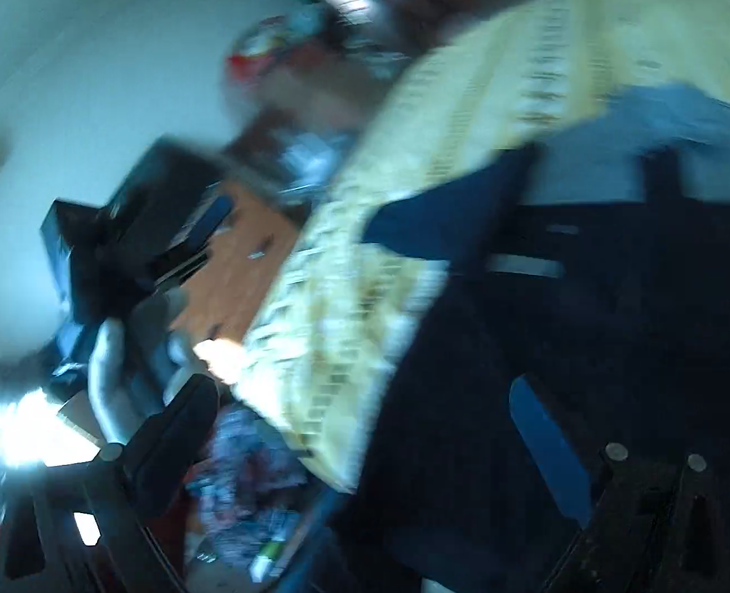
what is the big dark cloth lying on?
it's lying on a yellow patterned cover.
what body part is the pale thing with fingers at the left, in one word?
hand
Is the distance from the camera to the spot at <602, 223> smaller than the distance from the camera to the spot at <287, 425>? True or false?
true
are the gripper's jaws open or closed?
the gripper's jaws are open.
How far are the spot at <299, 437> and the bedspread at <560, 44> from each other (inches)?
34.2 in
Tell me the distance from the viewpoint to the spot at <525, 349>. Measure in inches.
10.8 in
